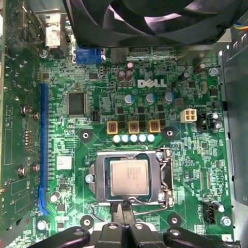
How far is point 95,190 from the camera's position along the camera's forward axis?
0.577ft

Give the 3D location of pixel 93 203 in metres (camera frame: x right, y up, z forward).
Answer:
(-0.026, -0.070, 0.176)

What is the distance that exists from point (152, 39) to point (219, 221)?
0.523 ft

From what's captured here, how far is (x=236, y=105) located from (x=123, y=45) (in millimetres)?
117

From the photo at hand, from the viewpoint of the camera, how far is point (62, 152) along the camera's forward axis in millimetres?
180

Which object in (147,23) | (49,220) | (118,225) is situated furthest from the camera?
(49,220)

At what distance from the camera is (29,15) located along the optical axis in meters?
0.151

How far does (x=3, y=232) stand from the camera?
0.114 metres

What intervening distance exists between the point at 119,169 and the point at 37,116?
0.264 ft

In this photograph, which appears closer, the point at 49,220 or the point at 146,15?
the point at 146,15

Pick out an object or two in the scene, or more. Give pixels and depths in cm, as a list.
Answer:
- motherboard (97, 88): 18.9 cm
- cpu (128, 177): 17.5 cm

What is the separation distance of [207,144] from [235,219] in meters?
0.073

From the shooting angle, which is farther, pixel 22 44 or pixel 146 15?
pixel 22 44

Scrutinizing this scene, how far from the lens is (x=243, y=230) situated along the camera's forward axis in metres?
0.189

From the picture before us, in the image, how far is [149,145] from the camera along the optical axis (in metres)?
0.184

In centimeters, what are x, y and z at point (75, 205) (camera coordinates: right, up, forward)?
(-4.2, -7.1, 17.4)

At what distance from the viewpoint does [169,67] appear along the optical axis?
0.641 feet

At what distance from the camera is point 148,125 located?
0.183 metres
